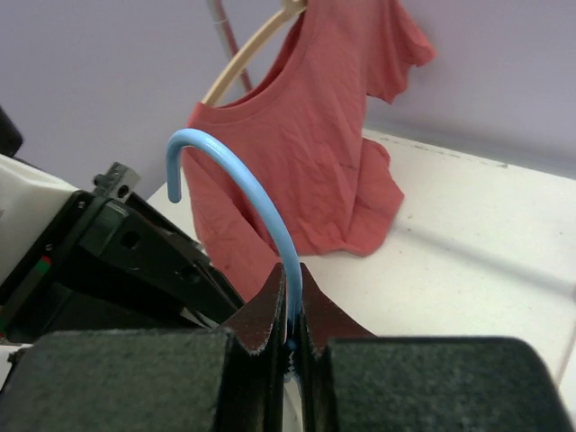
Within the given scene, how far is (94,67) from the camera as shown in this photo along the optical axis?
0.691 m

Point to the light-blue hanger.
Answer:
(243, 184)

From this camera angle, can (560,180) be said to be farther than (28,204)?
Yes

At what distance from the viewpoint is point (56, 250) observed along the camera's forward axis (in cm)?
13.3

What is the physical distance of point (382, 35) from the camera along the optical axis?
1.889ft

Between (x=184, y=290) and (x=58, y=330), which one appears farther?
(x=184, y=290)

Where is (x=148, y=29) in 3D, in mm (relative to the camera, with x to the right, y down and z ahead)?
(-312, -410, 746)

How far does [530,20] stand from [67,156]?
0.834m

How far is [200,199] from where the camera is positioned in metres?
0.416

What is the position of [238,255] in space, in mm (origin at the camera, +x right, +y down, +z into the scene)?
(-75, 45, 475)

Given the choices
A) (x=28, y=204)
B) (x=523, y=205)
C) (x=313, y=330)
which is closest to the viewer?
(x=313, y=330)

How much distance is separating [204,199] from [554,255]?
1.663 feet

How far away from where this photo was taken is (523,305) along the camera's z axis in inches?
19.16

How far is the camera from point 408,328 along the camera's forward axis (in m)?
0.507

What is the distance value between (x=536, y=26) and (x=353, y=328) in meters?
0.600

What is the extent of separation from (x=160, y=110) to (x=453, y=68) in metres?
0.633

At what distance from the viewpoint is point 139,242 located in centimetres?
14.2

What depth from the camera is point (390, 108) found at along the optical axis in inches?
29.64
